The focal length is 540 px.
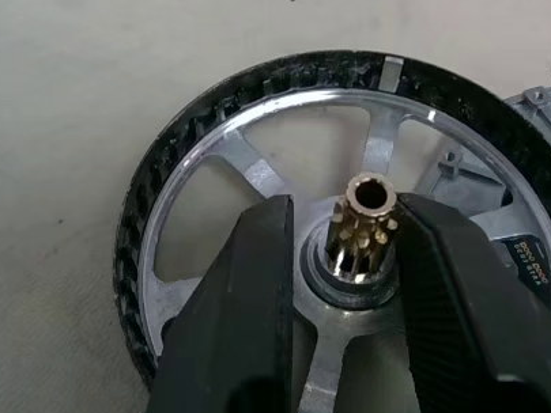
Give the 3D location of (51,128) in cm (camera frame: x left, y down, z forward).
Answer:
(5.5, -1.9, 13.0)

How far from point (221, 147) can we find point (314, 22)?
63 mm

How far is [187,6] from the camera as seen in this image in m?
0.158

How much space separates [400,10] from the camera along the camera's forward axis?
171 millimetres

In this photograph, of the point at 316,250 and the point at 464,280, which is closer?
the point at 464,280

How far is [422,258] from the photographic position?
7.8 cm

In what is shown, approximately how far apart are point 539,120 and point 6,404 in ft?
0.446

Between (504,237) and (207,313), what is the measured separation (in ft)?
0.250

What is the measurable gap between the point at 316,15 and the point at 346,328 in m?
0.104

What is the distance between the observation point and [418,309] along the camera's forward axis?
0.264 feet

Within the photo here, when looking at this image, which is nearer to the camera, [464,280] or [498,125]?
[464,280]

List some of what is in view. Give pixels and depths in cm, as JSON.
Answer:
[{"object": "spoked rotor", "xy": [234, 150], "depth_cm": 12.2}]

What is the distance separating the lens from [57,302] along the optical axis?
0.357 feet

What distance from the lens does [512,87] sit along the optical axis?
151 millimetres

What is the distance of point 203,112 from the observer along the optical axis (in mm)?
121

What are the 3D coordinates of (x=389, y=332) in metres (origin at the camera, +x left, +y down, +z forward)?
(-0.021, 0.023, 0.099)

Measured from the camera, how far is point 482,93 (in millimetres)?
119
